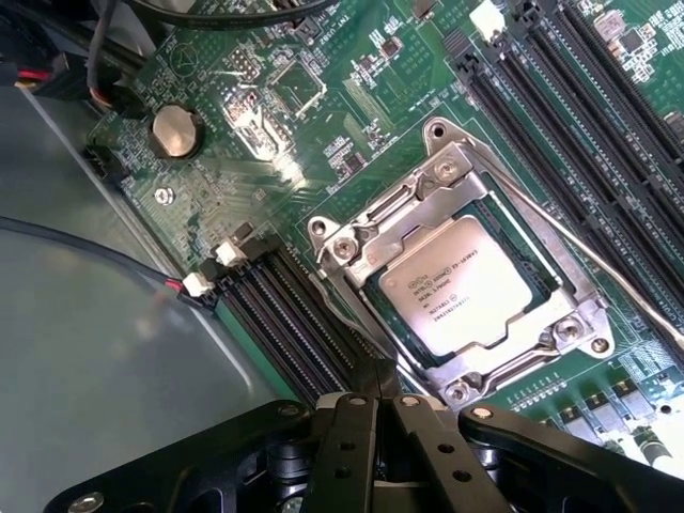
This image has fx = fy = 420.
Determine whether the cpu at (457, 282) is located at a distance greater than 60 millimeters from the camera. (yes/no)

yes

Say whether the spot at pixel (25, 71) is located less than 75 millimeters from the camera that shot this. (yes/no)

no

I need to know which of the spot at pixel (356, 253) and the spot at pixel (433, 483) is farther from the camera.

The spot at pixel (356, 253), by depth.

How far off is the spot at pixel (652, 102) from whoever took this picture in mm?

About 130 millimeters from the camera.

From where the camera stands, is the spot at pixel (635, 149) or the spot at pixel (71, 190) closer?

The spot at pixel (635, 149) is nearer.

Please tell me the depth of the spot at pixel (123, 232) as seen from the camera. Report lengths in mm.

The spot at pixel (123, 232) sits about 178 millimeters away.

